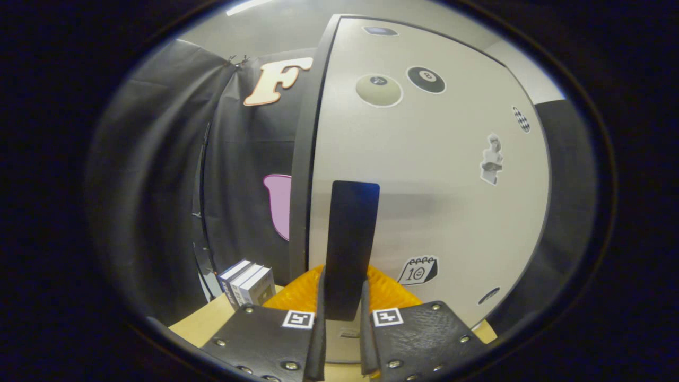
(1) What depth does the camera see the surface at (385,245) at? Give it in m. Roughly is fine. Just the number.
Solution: 0.16
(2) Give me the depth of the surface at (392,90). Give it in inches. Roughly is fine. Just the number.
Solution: 6
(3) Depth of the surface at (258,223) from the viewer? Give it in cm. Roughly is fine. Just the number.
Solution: 62
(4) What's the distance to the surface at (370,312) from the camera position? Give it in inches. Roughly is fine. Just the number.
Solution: 3
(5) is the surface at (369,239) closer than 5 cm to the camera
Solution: no
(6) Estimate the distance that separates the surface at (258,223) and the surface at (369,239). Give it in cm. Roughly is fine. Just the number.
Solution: 63
